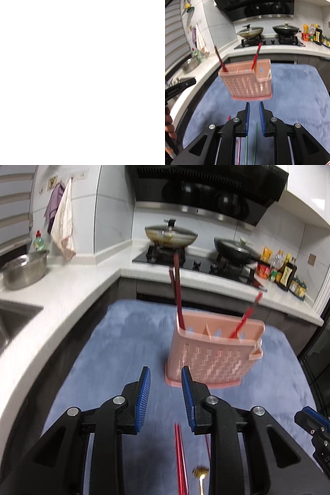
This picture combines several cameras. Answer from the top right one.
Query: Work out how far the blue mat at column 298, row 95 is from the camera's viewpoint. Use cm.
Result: It's roughly 28.6cm from the lens.
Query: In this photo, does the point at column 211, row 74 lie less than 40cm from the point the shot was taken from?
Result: No.
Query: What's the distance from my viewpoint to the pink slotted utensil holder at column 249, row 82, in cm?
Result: Around 26.8cm.
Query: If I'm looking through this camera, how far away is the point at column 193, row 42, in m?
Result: 0.694m or so.
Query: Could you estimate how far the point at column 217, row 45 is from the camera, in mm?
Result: Approximately 781mm.
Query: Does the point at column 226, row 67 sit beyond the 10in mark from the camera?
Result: Yes.
